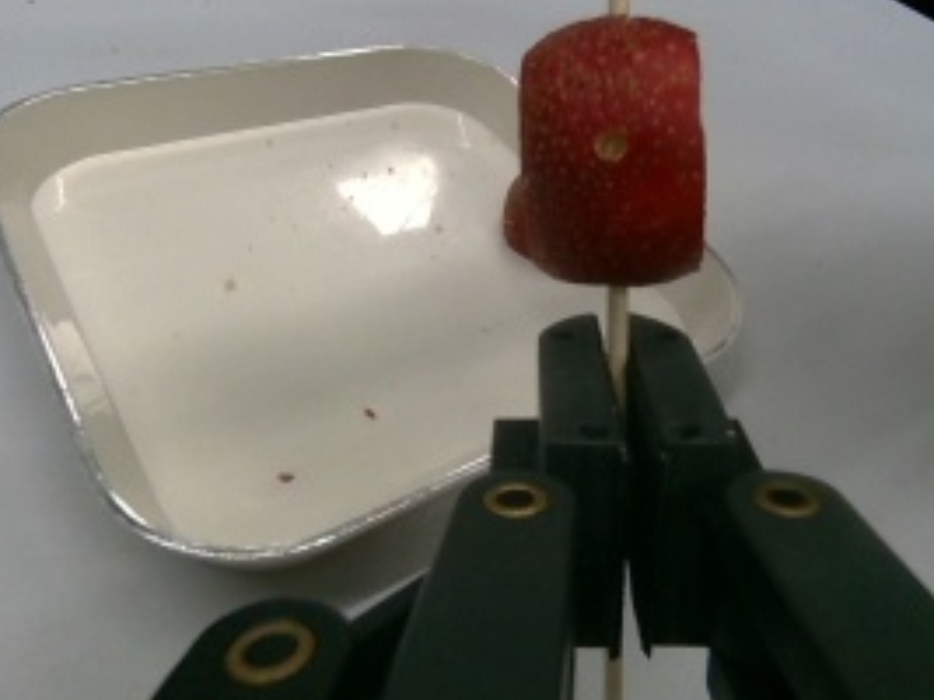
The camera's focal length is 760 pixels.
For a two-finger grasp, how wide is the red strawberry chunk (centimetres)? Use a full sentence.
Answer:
The red strawberry chunk measures 1.9 cm across.
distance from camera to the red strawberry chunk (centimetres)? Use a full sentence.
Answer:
The distance from the camera to the red strawberry chunk is 7.9 cm.
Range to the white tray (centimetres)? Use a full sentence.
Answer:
The z-distance from the camera to the white tray is 18.0 cm.
